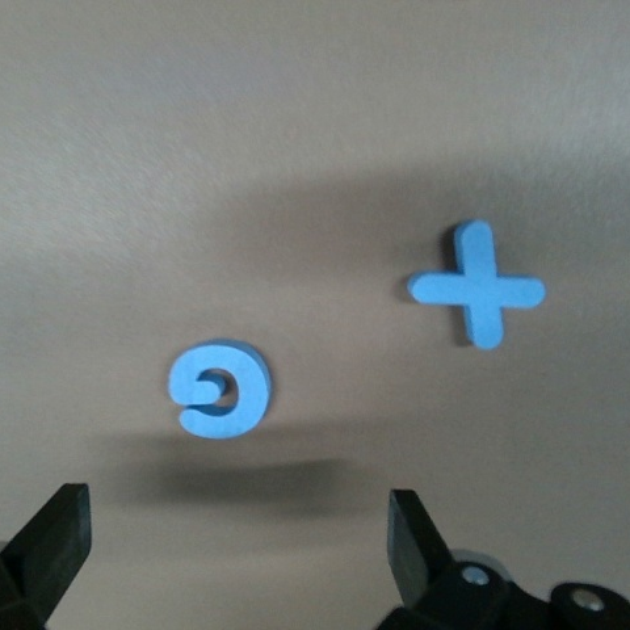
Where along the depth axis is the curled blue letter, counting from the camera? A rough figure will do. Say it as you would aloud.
Sixteen centimetres
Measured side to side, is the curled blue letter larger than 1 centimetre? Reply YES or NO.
YES
